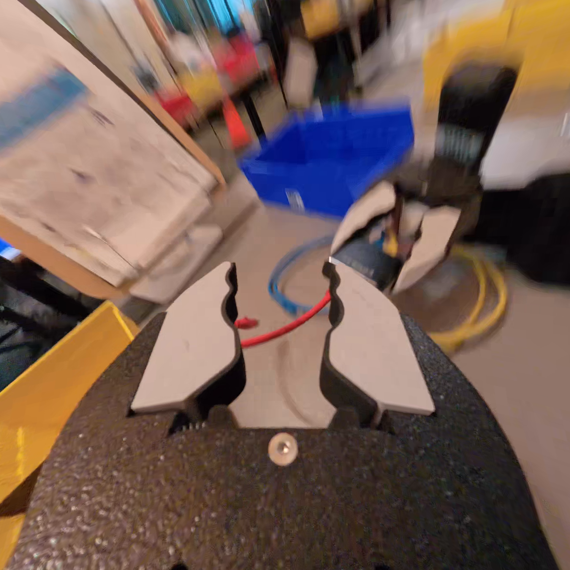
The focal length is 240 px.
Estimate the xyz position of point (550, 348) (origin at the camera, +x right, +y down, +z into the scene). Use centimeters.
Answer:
(25.7, 6.1, 23.2)

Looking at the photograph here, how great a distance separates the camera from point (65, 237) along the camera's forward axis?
1.193ft

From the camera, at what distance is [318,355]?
31.1 centimetres

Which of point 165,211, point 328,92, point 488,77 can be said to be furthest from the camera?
point 328,92

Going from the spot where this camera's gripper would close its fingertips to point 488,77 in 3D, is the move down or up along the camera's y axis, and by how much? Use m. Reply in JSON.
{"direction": "up", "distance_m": 0.132}

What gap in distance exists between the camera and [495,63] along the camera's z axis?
16.4cm

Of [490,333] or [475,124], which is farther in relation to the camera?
[490,333]

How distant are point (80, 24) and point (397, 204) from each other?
7826 millimetres

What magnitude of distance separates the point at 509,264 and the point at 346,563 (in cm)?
38.9

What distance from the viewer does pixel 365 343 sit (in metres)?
0.08

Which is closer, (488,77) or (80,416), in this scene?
(80,416)

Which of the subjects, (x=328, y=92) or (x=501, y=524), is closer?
(x=501, y=524)

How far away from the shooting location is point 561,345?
0.756ft

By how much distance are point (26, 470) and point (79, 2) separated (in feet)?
26.09

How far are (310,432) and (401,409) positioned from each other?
0.083 feet

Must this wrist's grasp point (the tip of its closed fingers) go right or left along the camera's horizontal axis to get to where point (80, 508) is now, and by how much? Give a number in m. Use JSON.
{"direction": "left", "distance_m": 0.036}

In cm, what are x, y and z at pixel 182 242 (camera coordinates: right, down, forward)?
(-26.2, -10.8, 61.0)

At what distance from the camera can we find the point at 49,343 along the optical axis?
5.969 feet

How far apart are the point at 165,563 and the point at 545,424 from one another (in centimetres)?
29.9

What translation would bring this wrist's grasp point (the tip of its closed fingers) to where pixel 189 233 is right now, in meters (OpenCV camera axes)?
(-0.253, -0.126, 0.494)

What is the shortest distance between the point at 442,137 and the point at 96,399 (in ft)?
1.00

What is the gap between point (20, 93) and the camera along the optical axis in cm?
35.0

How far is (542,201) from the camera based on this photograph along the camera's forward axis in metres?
0.24

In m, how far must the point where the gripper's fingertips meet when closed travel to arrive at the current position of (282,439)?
0.10

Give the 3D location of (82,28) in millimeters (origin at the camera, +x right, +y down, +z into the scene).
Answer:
(-3973, -5053, 4703)

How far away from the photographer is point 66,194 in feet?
1.21

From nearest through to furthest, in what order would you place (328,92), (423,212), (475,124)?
(475,124)
(423,212)
(328,92)
